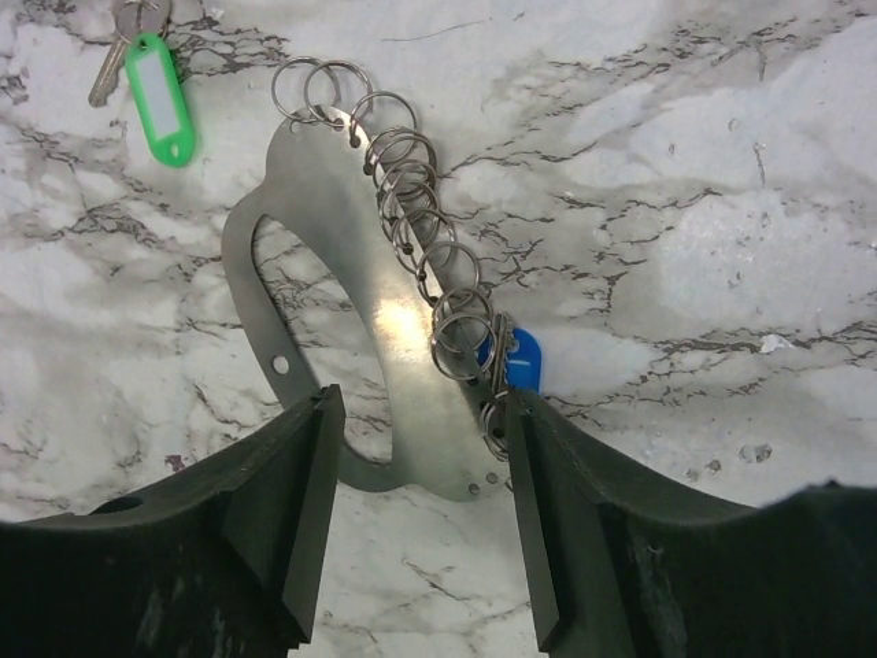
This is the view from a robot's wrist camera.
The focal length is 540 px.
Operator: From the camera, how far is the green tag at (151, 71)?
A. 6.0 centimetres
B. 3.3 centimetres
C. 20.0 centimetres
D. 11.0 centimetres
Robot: C. 20.0 centimetres
